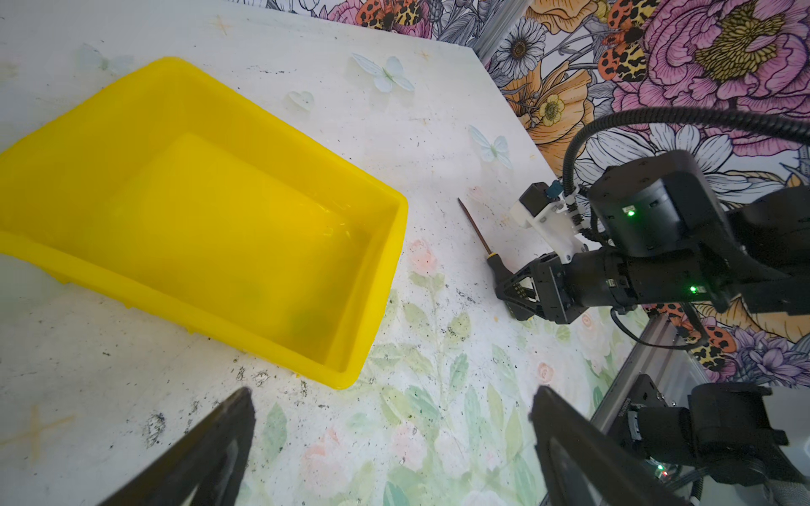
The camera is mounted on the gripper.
> Align with the screwdriver: left or right?
(1) left (2) right
2
> How far ahead of the fingertips is the yellow bin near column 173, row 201, measured along the gripper's pointing direction?
(1) 107 millimeters (2) 191 millimeters (3) 340 millimeters (4) 607 millimeters
2
> Estimate the vertical offset, in the gripper frame, from the end-effector axis to the yellow bin.
up 4 millimeters
> Which direction and how far sideways to align the fingertips with the yellow bin?
(1) left 202 millimeters (2) right 202 millimeters
1
> how far is the screwdriver in front of gripper along the direction its pointing
(1) 501 millimeters (2) 276 millimeters
2
